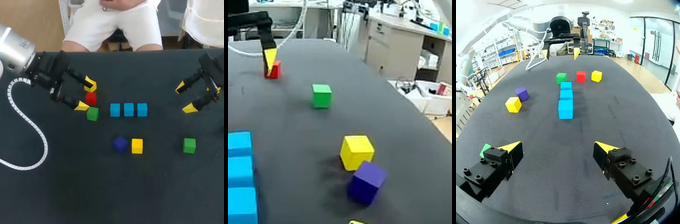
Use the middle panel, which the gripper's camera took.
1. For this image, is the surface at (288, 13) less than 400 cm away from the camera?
Yes
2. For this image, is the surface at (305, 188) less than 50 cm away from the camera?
Yes
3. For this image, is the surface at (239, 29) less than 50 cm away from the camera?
Yes
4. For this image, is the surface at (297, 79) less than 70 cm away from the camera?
Yes
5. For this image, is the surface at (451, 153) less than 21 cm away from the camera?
No
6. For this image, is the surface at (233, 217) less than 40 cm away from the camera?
Yes
